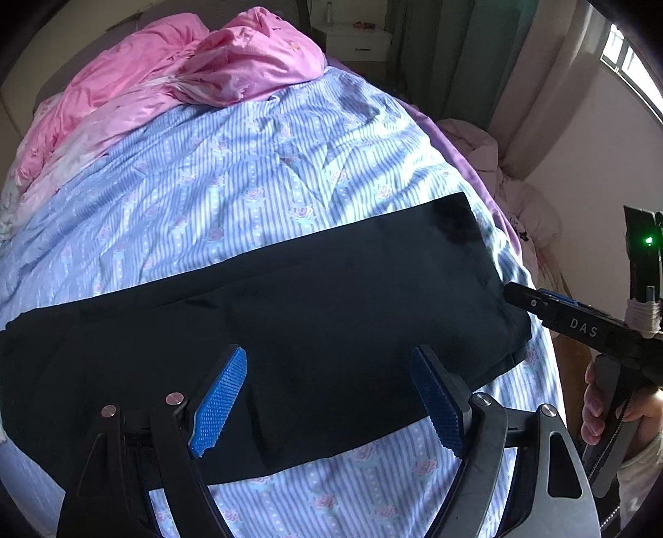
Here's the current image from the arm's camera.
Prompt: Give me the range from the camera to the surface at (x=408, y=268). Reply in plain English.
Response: Close to 24.6 centimetres.

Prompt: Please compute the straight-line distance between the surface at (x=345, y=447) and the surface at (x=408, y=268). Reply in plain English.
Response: Roughly 18.0 centimetres.

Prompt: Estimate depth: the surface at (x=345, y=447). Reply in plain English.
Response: Approximately 18.6 centimetres.

